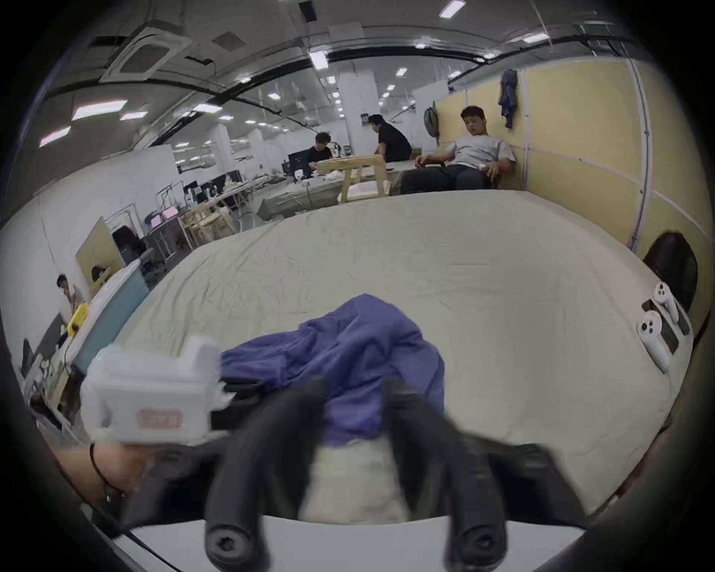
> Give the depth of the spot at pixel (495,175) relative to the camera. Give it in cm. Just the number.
103.0
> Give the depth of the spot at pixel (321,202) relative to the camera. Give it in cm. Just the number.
184.1
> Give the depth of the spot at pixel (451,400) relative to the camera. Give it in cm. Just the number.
20.9
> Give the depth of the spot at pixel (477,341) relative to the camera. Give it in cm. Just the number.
26.6
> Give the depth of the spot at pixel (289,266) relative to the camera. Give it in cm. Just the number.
56.3
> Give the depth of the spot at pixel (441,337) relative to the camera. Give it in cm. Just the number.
28.9
